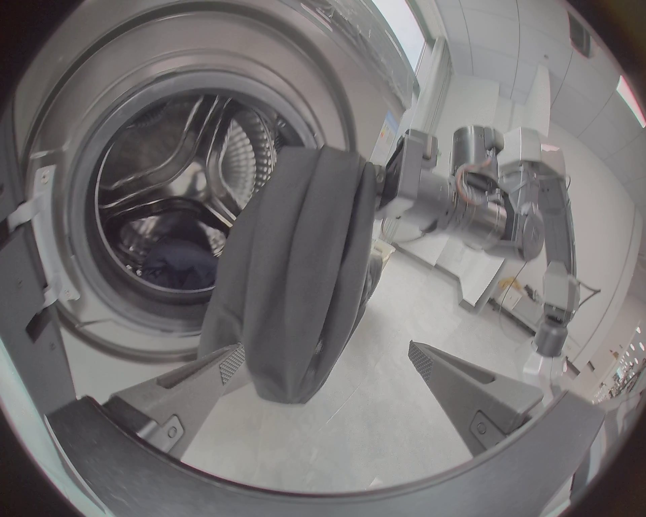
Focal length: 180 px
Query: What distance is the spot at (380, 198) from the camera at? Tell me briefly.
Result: The spot at (380, 198) is at a depth of 149mm.
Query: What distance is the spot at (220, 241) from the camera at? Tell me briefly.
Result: The spot at (220, 241) is at a depth of 470mm.
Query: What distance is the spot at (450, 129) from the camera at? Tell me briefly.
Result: The spot at (450, 129) is at a depth of 1521mm.
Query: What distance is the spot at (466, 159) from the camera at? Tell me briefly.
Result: The spot at (466, 159) is at a depth of 128mm.
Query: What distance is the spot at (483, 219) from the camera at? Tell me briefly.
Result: The spot at (483, 219) is at a depth of 127mm.
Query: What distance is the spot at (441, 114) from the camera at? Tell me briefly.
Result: The spot at (441, 114) is at a depth of 1501mm.
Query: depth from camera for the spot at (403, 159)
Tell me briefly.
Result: The distance between the lens and the spot at (403, 159) is 103mm.
